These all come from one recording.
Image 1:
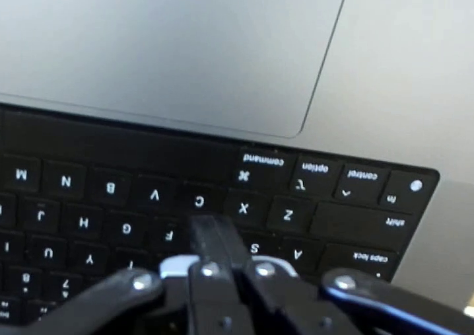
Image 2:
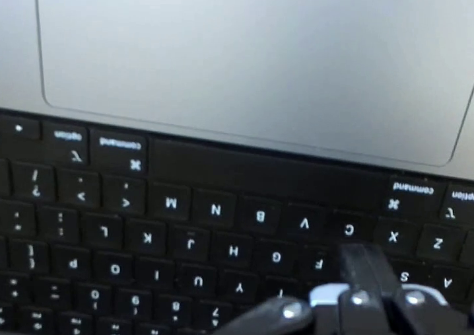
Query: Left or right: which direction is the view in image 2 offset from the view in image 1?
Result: left
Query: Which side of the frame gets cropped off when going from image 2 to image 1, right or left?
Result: left
